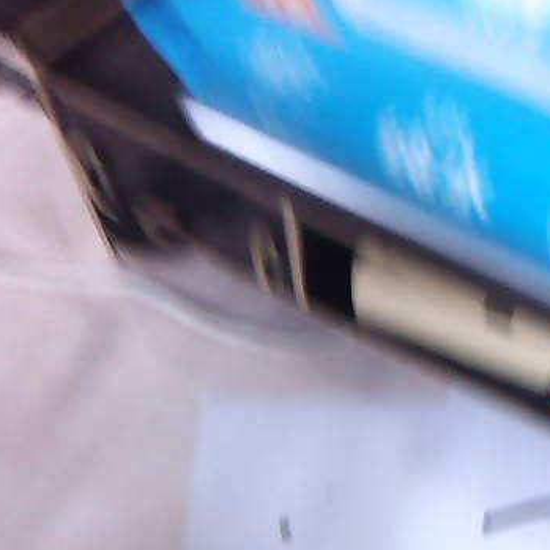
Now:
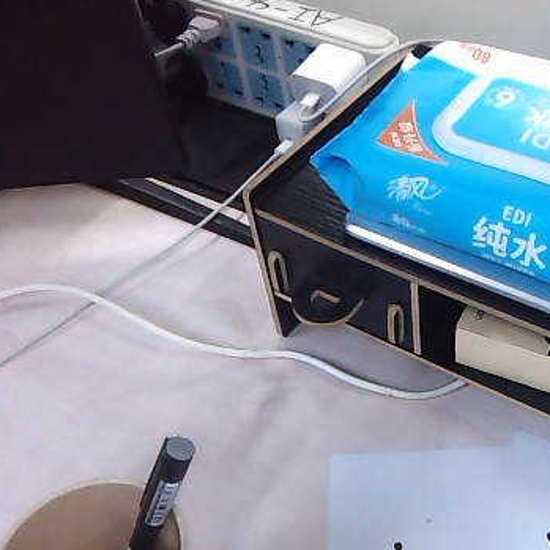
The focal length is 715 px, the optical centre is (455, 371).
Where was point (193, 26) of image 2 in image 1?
out of view
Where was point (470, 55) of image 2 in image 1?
out of view
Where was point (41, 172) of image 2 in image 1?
out of view
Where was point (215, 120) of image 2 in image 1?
out of view
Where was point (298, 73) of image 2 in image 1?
out of view
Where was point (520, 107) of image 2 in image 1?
out of view
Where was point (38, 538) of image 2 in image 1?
out of view
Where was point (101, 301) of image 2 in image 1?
out of view
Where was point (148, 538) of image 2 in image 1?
out of view
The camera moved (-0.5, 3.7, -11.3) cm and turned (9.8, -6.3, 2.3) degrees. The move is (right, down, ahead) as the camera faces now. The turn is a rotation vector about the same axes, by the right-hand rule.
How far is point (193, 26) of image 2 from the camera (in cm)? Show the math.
Same point in image 1: out of view, so can't triangulate
Depth by eye ≈ 58.1 cm
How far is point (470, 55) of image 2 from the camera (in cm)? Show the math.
Same point in image 1: out of view, so can't triangulate
Depth by eye ≈ 39.6 cm
